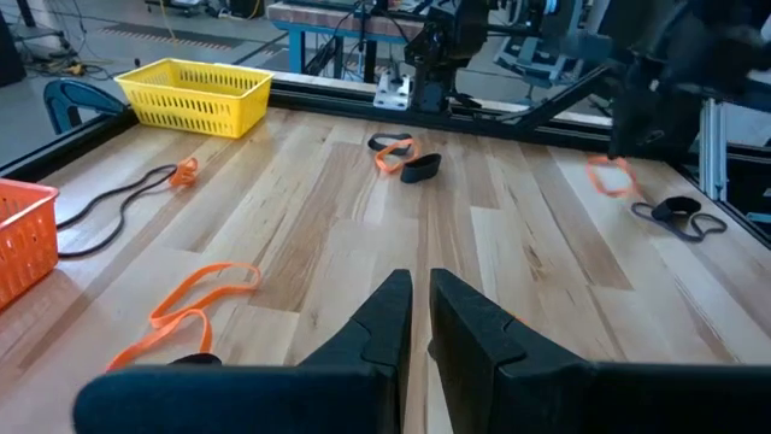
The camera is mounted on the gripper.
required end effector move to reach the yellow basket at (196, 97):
0.23 m left, 0.04 m up, 0.36 m forward
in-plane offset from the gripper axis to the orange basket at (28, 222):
0.23 m left, 0.03 m down
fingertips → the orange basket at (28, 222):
0.27 m
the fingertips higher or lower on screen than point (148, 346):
higher
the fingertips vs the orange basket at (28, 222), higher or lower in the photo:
lower
